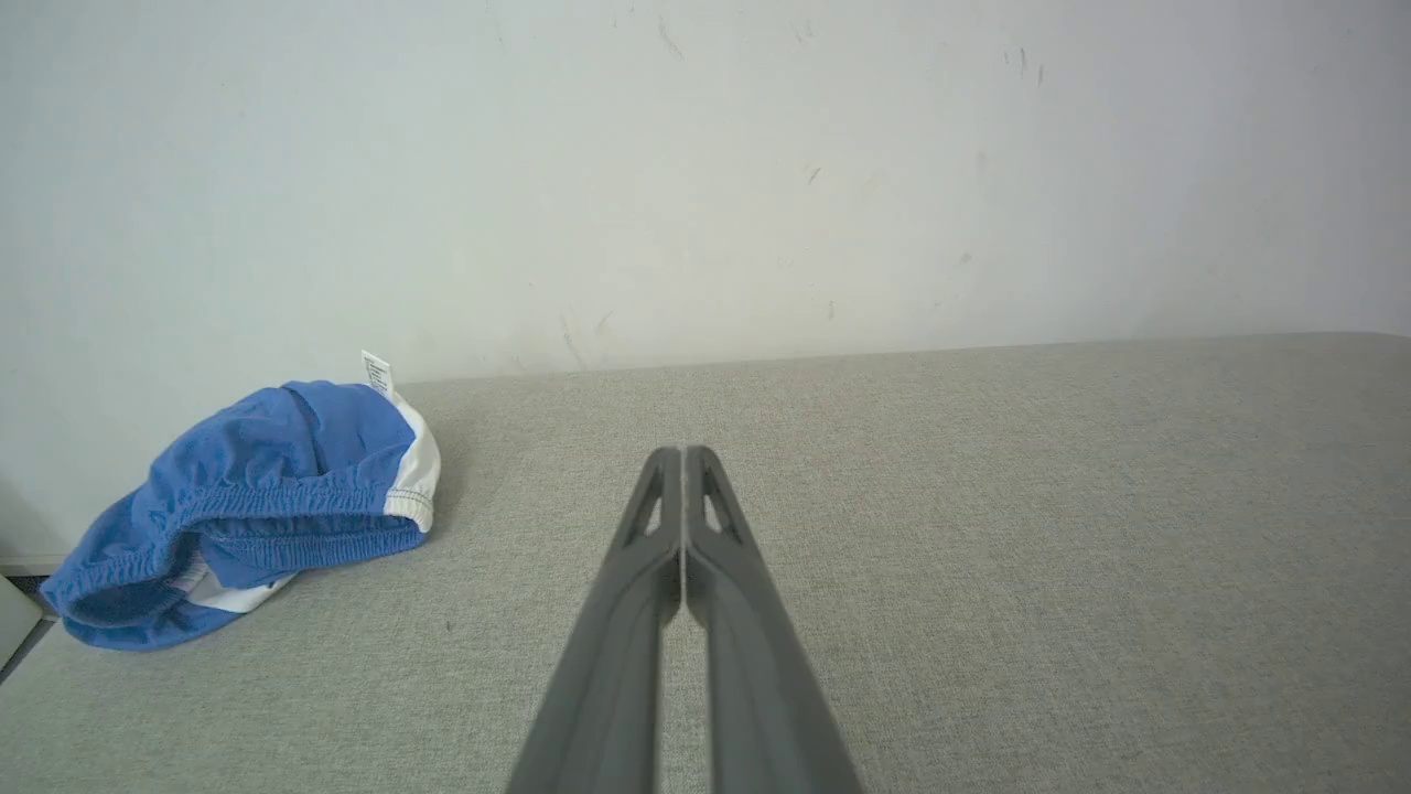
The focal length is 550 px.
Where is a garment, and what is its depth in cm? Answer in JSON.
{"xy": [291, 486], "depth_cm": 26.2}
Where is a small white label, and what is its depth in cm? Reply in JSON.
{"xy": [384, 387], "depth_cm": 32.4}
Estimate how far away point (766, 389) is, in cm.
40.6
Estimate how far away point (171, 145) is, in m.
0.44
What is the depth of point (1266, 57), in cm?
43.1
